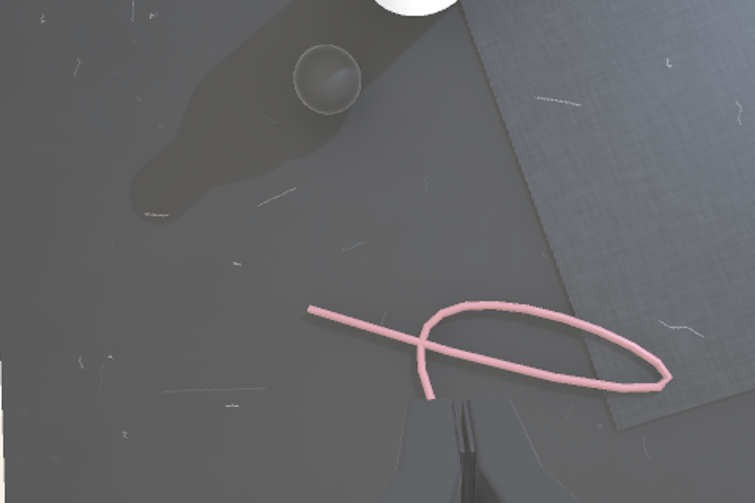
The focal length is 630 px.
Is the ball within a radius of 20 inches around the gripper fingertips? (Y/N)
Y.
How far does point <200, 432> sit from the gripper fingertips (inches)? Just the number.
7.9
how far sideways is point <133, 264> from the tool tip
Report lengths in inches. Just the number. Positive means right.
-5.6
